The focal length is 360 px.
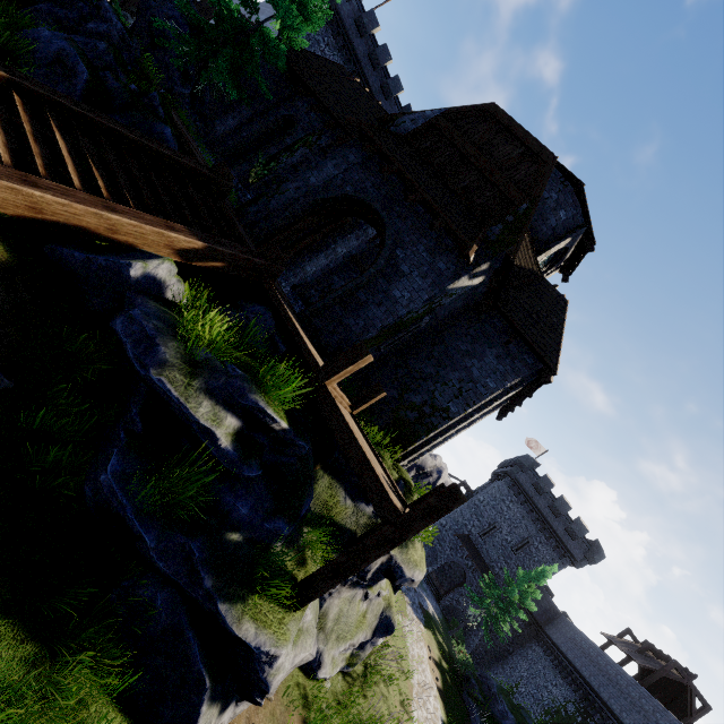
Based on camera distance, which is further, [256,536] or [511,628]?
[511,628]

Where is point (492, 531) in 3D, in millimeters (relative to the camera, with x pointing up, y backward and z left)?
(-18162, -38875, -14031)

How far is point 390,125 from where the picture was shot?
12086 millimetres

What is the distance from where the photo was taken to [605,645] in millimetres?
30953

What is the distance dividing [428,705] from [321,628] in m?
11.3

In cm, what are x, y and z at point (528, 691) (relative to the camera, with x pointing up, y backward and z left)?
(-2791, -3064, -1412)

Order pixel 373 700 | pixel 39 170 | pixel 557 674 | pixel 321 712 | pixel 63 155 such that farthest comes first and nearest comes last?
pixel 557 674 > pixel 373 700 > pixel 321 712 > pixel 63 155 > pixel 39 170

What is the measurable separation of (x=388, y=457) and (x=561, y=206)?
472 inches

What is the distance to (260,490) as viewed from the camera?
5.73m

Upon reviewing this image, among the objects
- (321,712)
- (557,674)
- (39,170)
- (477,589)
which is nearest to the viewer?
(39,170)

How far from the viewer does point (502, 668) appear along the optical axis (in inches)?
1410

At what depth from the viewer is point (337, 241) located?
14.6 m

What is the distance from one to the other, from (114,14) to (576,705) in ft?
145

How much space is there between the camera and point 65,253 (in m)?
4.89

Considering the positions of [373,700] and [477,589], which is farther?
[477,589]

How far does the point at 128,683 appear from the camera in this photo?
14.1 feet

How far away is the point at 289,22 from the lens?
48.5ft

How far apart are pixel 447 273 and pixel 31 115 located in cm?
892

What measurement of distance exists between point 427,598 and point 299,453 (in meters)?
31.7

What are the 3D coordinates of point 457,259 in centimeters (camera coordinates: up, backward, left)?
(287, -1013, -268)

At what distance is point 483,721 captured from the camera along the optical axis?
20484 millimetres

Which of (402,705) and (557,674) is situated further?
(557,674)

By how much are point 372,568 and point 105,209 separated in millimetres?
9216
